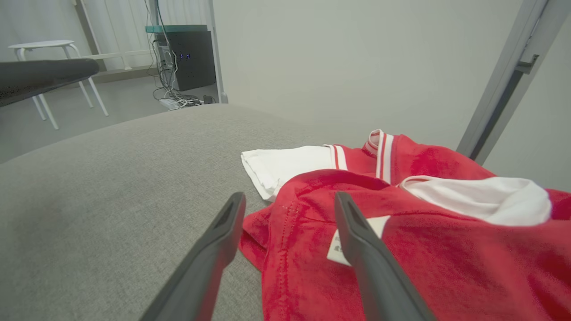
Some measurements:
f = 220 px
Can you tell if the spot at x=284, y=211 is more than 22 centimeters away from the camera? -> No.
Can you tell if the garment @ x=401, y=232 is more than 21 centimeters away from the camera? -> No.
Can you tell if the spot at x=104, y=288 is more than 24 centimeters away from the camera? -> No.
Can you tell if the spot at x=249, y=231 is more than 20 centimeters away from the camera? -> No.
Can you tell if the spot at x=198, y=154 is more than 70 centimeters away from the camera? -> No.
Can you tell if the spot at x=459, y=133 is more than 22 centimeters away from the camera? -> Yes.
